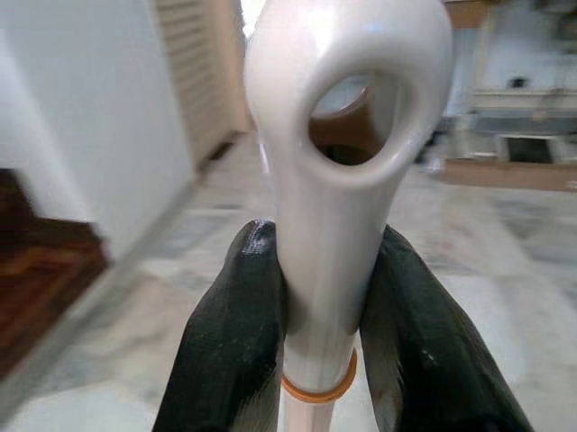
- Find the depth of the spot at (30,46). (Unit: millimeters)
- Roughly 881 mm from the viewpoint.
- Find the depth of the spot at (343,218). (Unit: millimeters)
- Roughly 62 mm from the viewpoint.
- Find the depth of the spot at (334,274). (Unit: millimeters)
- Roughly 71 mm from the viewpoint.
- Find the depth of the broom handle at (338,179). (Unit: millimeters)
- Roughly 59 mm from the viewpoint.
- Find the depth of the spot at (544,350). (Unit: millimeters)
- Roughly 935 mm from the viewpoint.
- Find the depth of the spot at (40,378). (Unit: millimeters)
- Roughly 935 mm from the viewpoint.
